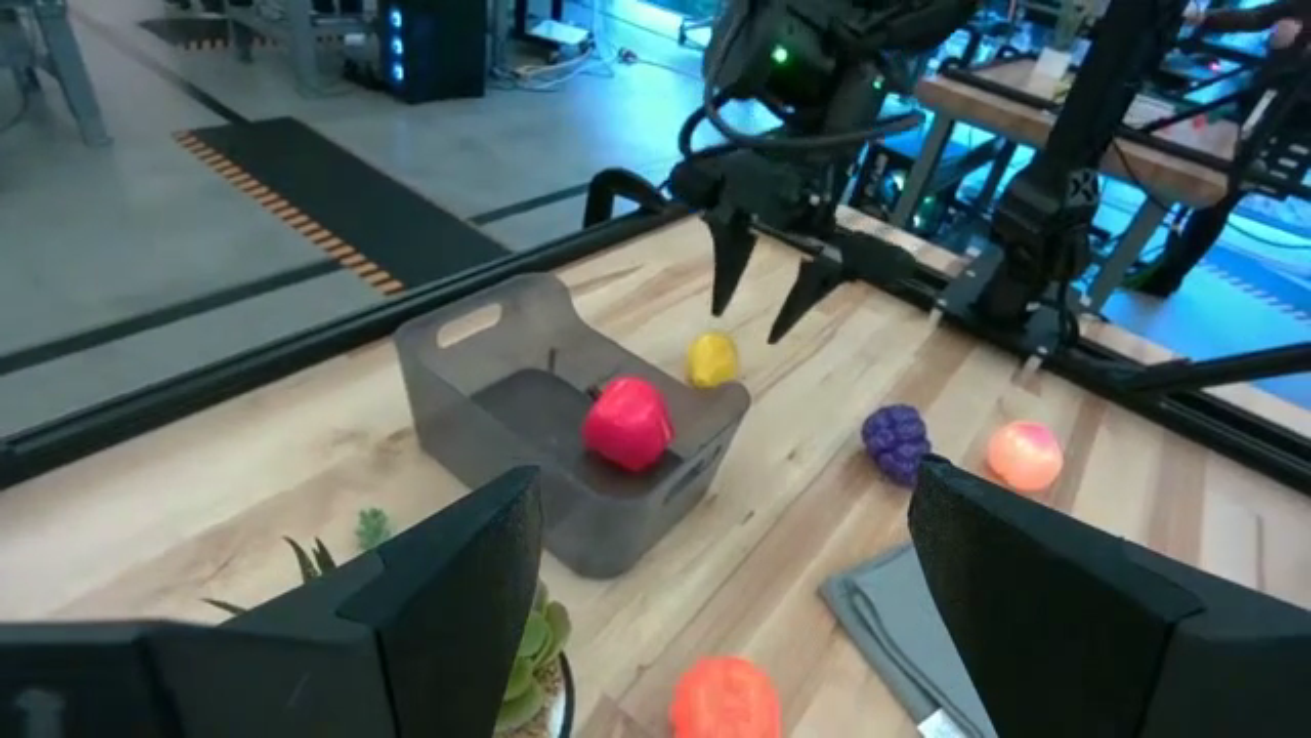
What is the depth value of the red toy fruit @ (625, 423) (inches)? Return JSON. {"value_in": 16.8}
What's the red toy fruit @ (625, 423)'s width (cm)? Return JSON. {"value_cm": 5.7}
